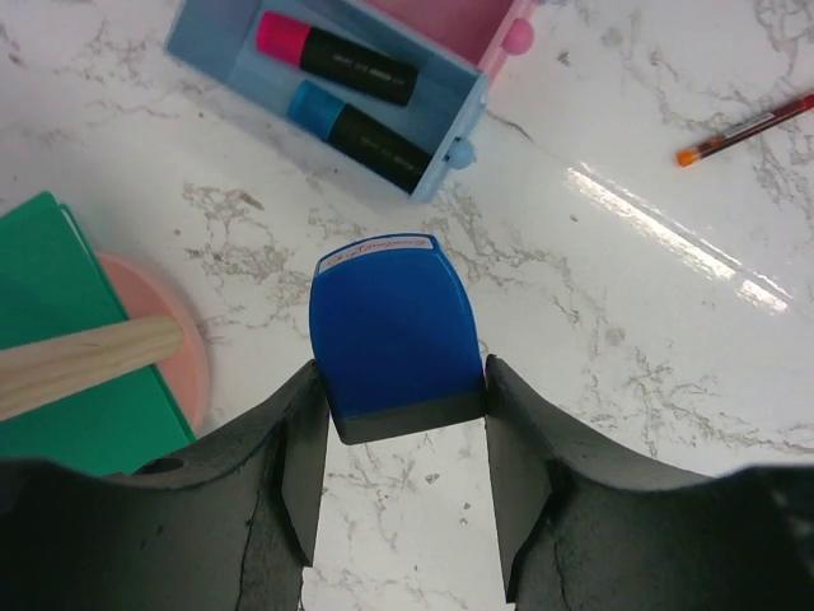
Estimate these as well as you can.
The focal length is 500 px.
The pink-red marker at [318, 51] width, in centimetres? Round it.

I'd estimate 3 cm.

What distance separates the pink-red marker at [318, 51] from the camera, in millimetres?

Approximately 314 mm.

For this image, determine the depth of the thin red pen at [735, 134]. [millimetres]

I'd say 311 mm.

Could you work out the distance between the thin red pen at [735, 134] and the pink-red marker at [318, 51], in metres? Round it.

0.27 m

